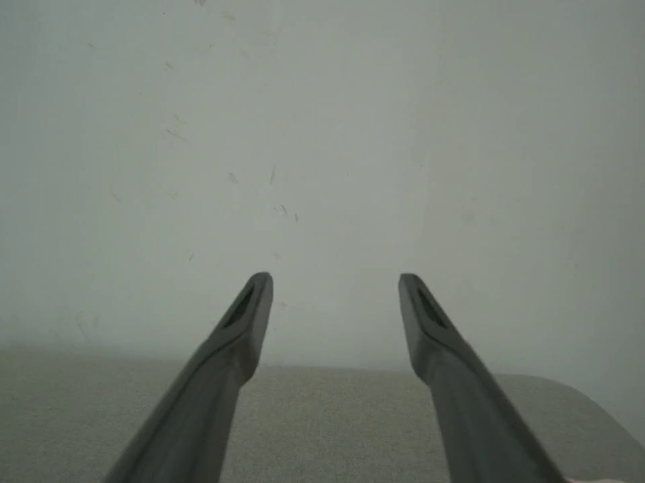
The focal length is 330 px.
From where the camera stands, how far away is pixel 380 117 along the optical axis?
1.523 feet

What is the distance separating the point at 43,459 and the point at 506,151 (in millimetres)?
635

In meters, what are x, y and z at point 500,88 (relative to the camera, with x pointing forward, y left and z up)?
(0.437, -0.242, 0.210)

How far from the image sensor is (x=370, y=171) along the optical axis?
48.8cm

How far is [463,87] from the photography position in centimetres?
44.1

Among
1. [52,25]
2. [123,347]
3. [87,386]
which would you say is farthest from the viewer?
[123,347]

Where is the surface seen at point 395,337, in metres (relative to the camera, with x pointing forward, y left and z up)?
(0.563, -0.124, -0.164)

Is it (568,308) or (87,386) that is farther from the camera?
(568,308)

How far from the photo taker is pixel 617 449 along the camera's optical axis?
0.333 m

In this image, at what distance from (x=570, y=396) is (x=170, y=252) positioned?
637 millimetres

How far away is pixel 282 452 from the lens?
317 mm

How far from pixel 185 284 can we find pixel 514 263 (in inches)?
21.35

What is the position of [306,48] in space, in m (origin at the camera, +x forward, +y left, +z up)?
(0.449, 0.022, 0.263)

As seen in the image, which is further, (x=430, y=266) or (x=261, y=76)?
(x=430, y=266)

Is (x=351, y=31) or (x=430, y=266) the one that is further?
(x=430, y=266)

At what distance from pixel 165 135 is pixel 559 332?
0.705m

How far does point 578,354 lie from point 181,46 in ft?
2.599

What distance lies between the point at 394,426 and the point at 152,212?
0.471 metres

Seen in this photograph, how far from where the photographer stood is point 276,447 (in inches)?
12.72

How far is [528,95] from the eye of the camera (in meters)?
0.435

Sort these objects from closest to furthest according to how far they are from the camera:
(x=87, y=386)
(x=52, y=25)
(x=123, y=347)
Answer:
(x=87, y=386)
(x=52, y=25)
(x=123, y=347)

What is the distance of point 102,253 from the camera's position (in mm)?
579

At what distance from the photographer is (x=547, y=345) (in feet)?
1.768
